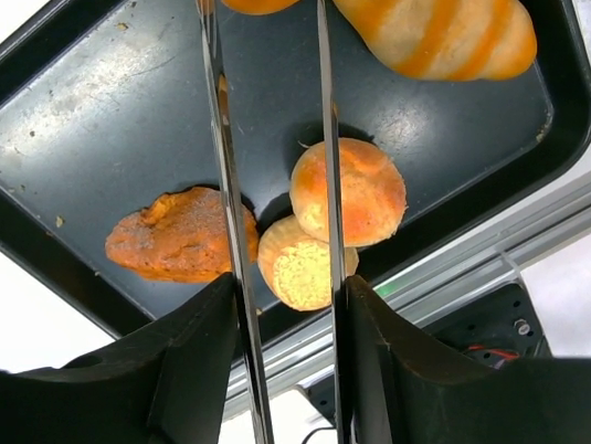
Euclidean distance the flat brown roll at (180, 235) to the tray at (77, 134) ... 83 millimeters.
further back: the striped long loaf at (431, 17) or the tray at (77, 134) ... The tray.
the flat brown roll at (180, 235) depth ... 261 millimeters.
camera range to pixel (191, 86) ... 247 millimeters.
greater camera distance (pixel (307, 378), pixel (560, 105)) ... Pixel (307, 378).
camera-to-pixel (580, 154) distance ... 260 millimeters.
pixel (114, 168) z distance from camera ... 265 millimeters.
